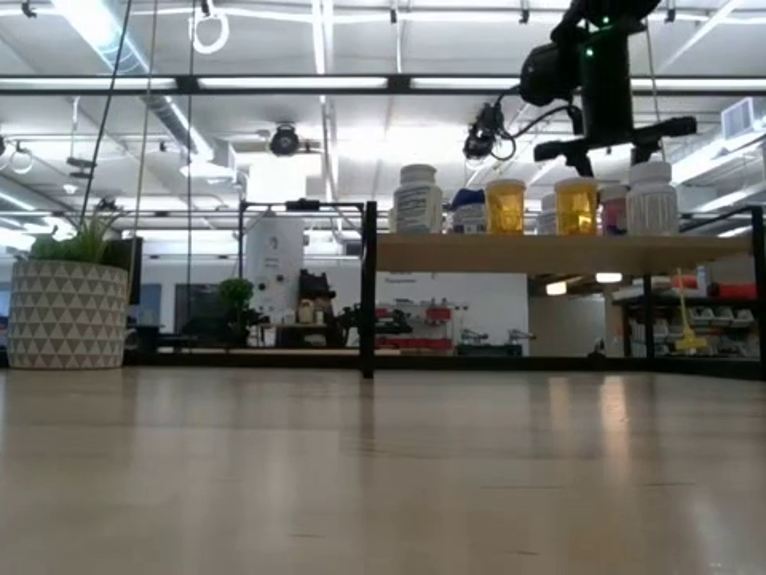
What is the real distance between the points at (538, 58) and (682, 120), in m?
0.19
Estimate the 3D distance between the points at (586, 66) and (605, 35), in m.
0.04
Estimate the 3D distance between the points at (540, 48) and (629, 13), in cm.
11.4
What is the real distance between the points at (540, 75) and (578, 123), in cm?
8.6
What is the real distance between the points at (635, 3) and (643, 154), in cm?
17.2
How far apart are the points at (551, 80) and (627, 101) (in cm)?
9.9
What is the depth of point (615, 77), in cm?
62.0
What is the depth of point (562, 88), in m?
0.68
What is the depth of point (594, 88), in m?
0.63
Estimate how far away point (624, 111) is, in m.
0.63
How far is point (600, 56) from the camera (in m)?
0.62
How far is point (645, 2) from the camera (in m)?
0.61
